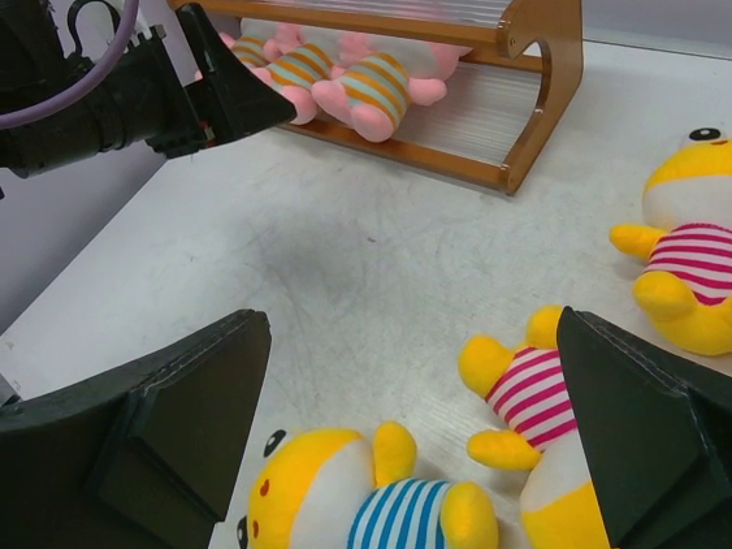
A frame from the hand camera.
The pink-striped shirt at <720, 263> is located 11.9 inches from the end effector's fingertips.
